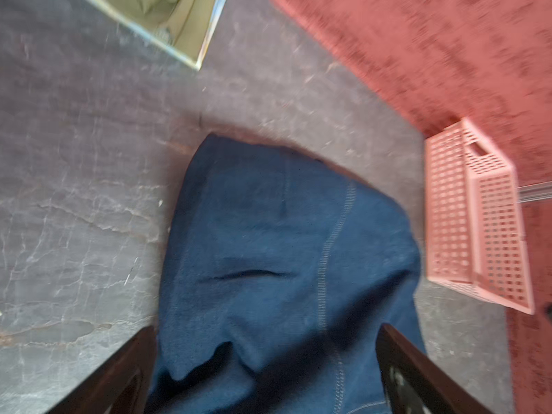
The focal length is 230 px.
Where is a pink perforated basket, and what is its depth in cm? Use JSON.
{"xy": [497, 279], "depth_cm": 54.7}
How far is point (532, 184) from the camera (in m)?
0.67
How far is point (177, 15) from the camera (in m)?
0.26
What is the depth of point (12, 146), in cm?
20.2
